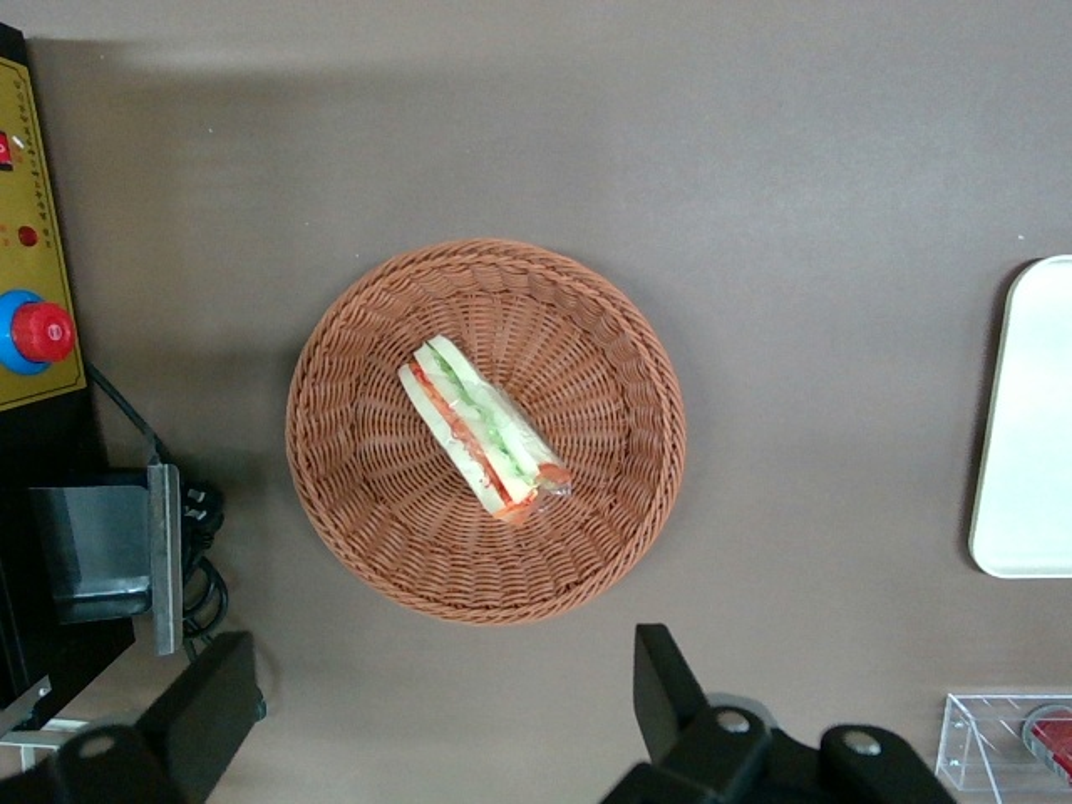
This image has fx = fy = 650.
### Report the vector from the camera to the sandwich as three numbers in centimeters, with axes x forward, y right, z up.
[42.7, -3.8, -1.4]

